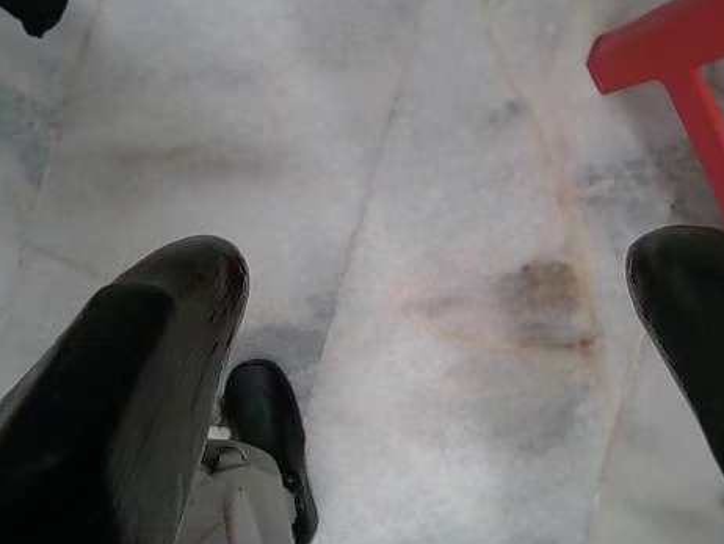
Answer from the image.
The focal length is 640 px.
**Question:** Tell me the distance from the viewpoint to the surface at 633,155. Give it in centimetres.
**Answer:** 66.7 cm.

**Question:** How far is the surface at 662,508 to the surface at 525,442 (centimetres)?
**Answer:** 16.6 cm.

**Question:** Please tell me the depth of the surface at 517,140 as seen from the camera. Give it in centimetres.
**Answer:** 66.0 cm.

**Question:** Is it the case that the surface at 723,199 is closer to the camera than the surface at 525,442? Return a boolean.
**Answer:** True

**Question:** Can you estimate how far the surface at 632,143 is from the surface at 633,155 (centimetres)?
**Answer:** 1.3 cm.

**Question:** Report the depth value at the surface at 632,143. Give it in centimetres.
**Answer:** 66.7 cm.

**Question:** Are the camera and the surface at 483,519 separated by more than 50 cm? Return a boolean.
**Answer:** True

